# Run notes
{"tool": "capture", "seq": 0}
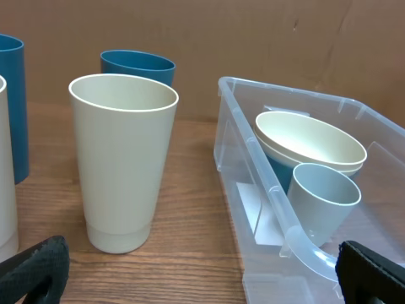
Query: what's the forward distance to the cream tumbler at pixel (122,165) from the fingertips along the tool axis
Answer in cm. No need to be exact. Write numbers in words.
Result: Twelve centimetres
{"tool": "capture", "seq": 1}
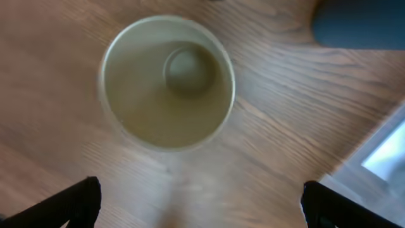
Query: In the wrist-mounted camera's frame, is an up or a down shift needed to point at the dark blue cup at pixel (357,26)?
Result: Up
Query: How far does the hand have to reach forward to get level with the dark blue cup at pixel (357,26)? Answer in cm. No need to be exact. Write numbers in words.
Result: Thirteen centimetres
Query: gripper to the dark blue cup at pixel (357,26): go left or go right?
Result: Right
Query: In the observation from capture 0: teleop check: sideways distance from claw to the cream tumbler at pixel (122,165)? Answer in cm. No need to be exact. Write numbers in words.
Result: Left by seven centimetres
